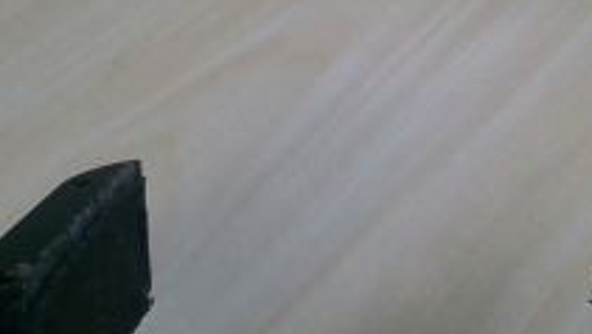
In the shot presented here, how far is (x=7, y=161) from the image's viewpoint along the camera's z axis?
0.18 metres

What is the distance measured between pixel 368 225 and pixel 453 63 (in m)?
0.06

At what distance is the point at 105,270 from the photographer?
0.277 feet

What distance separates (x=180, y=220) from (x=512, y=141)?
0.318 feet

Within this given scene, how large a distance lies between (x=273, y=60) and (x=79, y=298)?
12.9cm

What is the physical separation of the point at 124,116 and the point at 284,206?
0.06 meters

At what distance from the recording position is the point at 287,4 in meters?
0.20

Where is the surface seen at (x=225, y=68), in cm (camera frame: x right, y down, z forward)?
(-2.2, -3.1, 19.4)

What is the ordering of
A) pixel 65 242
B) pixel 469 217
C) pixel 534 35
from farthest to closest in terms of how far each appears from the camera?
pixel 534 35 → pixel 469 217 → pixel 65 242

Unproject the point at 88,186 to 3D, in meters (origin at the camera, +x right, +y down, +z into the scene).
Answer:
(-0.030, 0.003, 0.089)

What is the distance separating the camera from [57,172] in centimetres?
18.2

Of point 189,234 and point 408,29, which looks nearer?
point 189,234

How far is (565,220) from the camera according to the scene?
0.530 feet

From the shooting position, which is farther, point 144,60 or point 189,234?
point 144,60

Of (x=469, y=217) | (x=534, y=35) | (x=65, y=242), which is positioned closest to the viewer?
(x=65, y=242)

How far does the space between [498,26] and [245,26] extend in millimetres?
83

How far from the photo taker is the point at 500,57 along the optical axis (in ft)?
0.62

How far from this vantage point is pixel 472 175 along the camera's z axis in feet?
0.56

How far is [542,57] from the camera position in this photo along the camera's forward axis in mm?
186

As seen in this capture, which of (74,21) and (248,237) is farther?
(74,21)

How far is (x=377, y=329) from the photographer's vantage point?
0.15 m

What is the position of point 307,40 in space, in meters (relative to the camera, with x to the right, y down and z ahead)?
(0.004, -0.041, 0.197)

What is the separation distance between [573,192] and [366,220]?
0.191 ft
